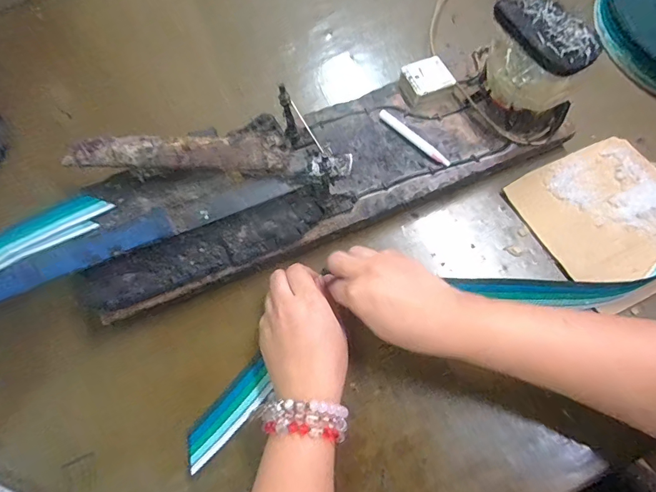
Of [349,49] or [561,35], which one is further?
[349,49]

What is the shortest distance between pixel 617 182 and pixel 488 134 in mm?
141

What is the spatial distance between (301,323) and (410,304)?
0.291 ft

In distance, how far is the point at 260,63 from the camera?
1.878 feet

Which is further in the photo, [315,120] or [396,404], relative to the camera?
[315,120]

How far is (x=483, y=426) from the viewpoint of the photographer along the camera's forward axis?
0.334 metres

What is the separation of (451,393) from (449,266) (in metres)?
0.118

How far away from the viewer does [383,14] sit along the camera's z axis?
567 mm

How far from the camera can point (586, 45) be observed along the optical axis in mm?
343

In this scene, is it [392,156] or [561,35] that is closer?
[561,35]

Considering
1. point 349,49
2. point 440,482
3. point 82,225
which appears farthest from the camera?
point 349,49

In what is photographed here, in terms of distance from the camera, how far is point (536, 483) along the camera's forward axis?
0.311 m

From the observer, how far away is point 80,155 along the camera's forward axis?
400 mm

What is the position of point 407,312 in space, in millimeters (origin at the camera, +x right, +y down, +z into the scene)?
(60, 50, 304)

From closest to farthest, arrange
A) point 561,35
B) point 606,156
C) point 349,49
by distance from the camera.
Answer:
point 561,35 < point 606,156 < point 349,49

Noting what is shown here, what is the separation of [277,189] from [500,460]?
0.297 metres

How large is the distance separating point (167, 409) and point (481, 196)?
1.224 ft

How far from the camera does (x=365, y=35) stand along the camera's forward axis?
0.555 m

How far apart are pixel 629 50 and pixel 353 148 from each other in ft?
1.191

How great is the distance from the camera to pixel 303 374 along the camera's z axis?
31.1 cm

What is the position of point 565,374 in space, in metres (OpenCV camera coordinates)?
(0.163, 0.088, 0.275)

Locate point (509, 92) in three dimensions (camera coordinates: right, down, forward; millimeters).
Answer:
(181, -153, 399)

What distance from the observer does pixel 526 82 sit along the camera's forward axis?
0.378 m
